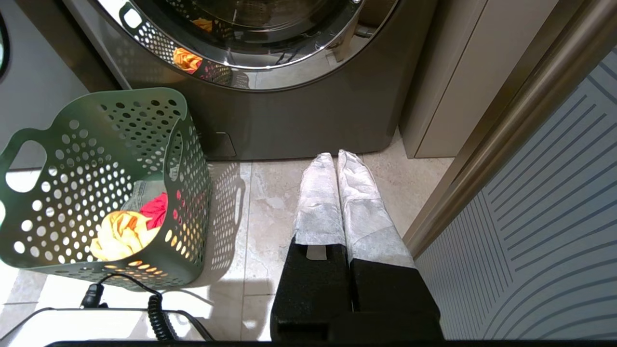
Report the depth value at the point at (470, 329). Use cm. roughly 50.6 cm
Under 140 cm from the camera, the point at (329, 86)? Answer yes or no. yes
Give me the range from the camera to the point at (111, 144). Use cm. roughly 76.1 cm
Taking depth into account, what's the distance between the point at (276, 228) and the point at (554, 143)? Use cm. roughly 65.9 cm
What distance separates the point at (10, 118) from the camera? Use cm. roughly 75.3 cm
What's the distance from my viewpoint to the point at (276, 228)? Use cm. roughly 83.8 cm
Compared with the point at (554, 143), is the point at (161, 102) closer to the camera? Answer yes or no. no
